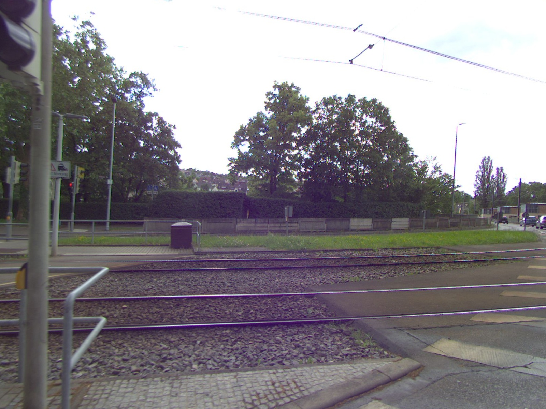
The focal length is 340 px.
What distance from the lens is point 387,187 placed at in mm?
28347

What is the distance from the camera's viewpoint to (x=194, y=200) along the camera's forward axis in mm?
24736

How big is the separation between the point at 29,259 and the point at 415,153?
31.4 meters

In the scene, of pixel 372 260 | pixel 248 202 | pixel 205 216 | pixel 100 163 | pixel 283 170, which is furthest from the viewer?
pixel 283 170

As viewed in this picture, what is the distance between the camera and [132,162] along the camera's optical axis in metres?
24.3

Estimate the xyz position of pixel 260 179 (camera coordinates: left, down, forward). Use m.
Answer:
(1.25, -2.40, 32.87)

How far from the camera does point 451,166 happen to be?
3586 cm

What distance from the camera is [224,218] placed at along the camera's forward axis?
21.1 metres

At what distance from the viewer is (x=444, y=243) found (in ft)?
46.1

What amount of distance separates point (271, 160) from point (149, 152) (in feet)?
31.5

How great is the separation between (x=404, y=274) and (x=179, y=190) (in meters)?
19.6

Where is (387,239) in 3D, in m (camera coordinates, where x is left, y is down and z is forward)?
(-4.71, 1.39, 14.12)

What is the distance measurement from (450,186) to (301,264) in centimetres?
3249

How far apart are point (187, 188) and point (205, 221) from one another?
4.97 metres

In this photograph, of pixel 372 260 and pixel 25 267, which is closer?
pixel 25 267

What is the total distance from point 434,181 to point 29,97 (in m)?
37.0

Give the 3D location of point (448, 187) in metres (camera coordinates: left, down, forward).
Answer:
(-18.06, -1.70, 35.75)

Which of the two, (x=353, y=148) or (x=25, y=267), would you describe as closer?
(x=25, y=267)

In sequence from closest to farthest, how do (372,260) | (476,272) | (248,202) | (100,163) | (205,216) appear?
(476,272), (372,260), (205,216), (100,163), (248,202)

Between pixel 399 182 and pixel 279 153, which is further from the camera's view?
pixel 399 182

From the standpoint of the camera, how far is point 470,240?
620 inches

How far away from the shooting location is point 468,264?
9.32 meters

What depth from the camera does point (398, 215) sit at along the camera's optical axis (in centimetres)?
2728
